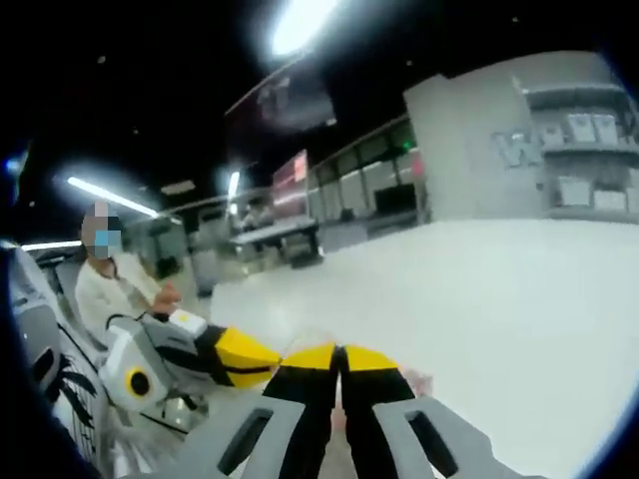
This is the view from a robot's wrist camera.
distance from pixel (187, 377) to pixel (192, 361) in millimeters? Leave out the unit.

34

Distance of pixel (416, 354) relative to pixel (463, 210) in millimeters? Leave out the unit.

2836

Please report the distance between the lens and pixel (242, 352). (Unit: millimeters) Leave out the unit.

112

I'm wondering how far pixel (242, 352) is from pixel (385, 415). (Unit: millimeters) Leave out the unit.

97

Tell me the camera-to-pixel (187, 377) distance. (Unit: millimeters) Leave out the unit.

123

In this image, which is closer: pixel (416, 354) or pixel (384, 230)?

pixel (416, 354)

